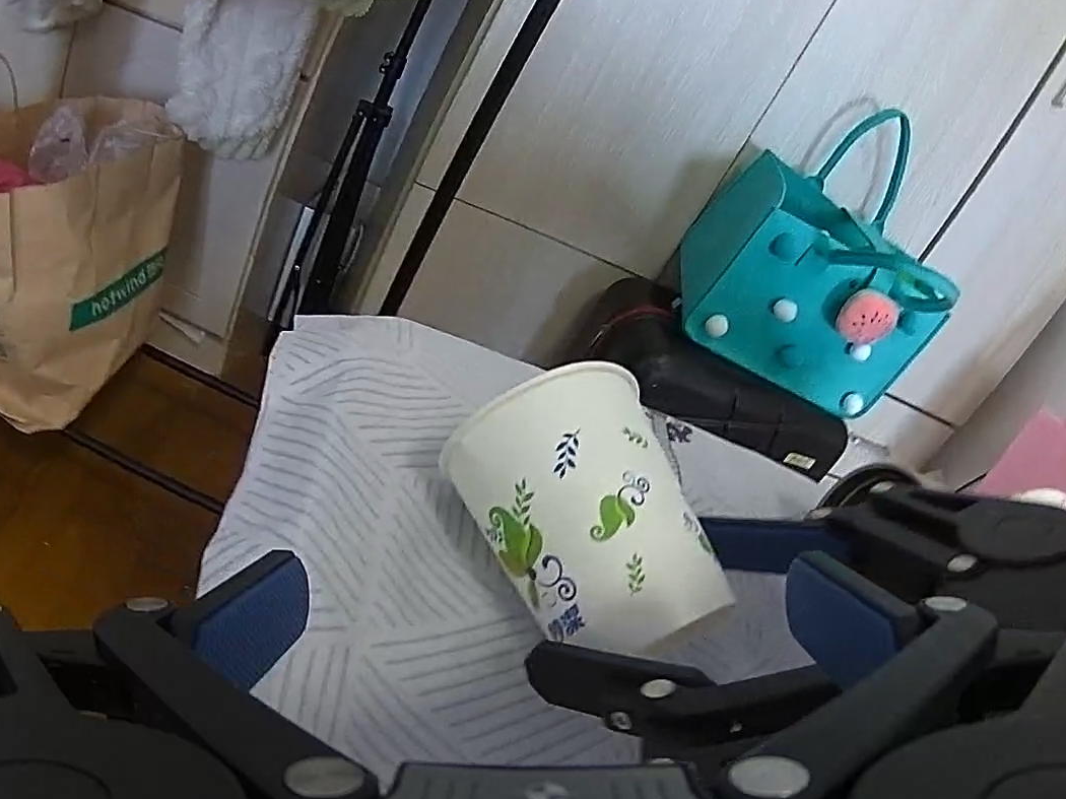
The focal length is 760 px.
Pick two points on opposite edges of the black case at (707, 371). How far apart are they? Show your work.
Real span ≈ 37.2 cm
Opposite edges: (590, 311), (847, 442)
Apparent span = sqrt((847 - 590)^2 + (442 - 311)^2) = 288 px
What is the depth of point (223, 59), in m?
0.75
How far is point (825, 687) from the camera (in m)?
0.14
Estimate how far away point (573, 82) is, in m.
0.85
